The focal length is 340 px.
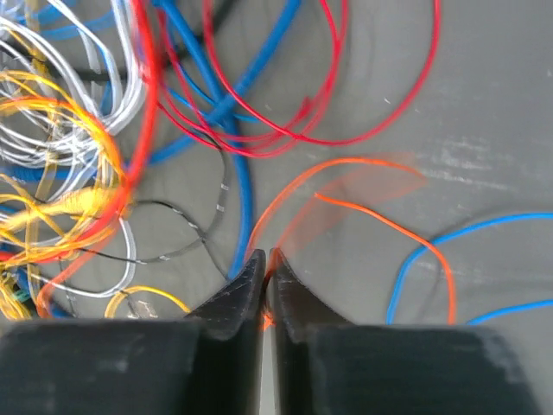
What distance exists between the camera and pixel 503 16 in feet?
0.458

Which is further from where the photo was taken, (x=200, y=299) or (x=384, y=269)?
(x=200, y=299)

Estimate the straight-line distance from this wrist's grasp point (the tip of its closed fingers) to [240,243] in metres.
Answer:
0.047

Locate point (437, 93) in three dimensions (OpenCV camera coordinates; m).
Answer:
(0.073, -0.053, 0.152)

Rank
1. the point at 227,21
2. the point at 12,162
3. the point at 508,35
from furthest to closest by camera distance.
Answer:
the point at 12,162 → the point at 227,21 → the point at 508,35

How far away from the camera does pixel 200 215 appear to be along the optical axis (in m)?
0.197

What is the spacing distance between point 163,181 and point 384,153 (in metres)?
0.124

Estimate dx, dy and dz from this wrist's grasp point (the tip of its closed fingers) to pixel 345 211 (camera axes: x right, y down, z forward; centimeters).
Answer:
(3.9, -2.0, 2.7)

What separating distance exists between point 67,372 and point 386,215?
159mm

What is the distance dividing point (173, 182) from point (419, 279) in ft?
0.476

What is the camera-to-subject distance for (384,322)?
0.183 m

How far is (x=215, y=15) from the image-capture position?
0.169 m

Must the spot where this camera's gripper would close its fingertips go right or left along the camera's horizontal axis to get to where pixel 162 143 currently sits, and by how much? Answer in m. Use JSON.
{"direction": "left", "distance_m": 0.061}

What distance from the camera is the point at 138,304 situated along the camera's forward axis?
22.3 centimetres

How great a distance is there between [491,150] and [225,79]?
0.432ft

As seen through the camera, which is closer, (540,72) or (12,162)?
(540,72)

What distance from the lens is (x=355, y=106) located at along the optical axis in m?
0.163

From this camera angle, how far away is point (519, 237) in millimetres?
157

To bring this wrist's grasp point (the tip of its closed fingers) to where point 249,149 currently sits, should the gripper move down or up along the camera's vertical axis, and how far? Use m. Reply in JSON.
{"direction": "up", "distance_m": 0.053}

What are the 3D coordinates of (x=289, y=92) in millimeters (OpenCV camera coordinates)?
(7, -59, 169)

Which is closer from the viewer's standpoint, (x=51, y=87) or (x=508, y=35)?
(x=508, y=35)

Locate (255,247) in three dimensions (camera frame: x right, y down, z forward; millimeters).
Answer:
(-12, 21, 193)

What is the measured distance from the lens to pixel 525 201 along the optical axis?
0.153 metres

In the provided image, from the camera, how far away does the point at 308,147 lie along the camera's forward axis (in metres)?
0.173

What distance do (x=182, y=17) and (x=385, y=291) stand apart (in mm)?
172

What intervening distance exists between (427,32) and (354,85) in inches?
1.46

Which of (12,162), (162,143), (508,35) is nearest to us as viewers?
(508,35)
